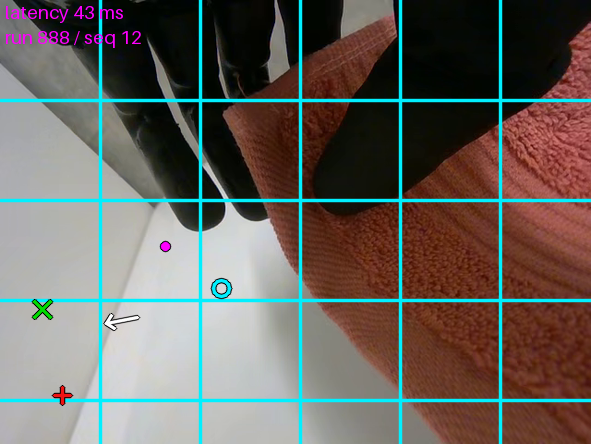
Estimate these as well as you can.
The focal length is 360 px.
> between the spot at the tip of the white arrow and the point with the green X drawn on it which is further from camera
The more distant is the spot at the tip of the white arrow.
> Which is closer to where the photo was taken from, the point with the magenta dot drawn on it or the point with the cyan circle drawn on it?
Going with the point with the cyan circle drawn on it.
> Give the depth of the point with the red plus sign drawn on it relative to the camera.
0.267 metres.
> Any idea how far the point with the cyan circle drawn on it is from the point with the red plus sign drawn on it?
Roughly 0.140 metres.
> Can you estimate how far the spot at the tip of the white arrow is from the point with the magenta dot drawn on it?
Roughly 0.107 metres.
